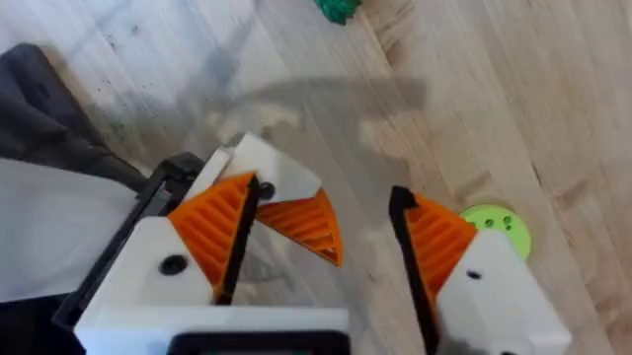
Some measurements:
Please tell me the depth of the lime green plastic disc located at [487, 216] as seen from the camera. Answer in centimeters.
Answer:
37.4 cm
